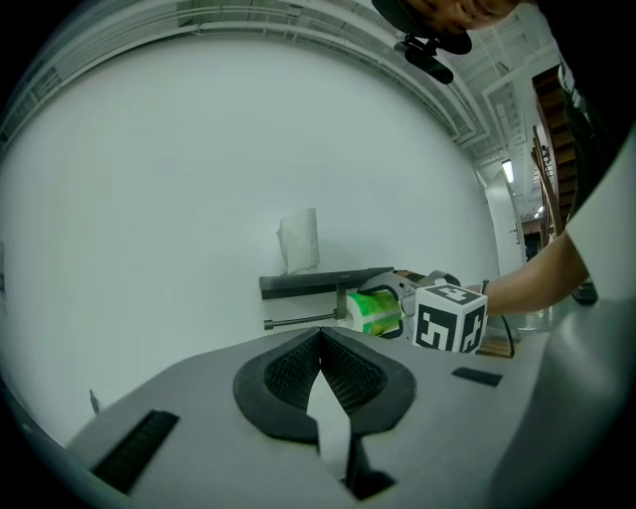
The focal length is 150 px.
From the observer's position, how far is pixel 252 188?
309mm

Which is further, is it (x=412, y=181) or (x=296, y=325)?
(x=412, y=181)

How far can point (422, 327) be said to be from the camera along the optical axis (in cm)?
14.3

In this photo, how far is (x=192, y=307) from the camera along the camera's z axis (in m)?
0.239

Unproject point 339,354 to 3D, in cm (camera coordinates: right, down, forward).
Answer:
(1.3, 6.1, 8.3)

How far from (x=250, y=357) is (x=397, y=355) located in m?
0.073

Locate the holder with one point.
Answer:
[322,284]

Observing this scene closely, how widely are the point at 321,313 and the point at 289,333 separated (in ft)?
0.868

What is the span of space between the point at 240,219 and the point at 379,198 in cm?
41.2

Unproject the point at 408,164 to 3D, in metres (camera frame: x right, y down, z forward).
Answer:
(0.414, -0.418, 0.570)

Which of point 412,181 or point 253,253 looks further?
point 412,181

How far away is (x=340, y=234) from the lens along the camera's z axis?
383 millimetres

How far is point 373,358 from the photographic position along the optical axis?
0.208 ft

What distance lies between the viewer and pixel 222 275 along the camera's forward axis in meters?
0.270

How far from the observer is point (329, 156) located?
1.311ft

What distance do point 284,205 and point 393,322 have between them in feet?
1.090

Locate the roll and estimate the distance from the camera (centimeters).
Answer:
(374,313), 24.4 centimeters

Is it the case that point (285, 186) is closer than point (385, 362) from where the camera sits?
No

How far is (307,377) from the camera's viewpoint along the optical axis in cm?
8.5
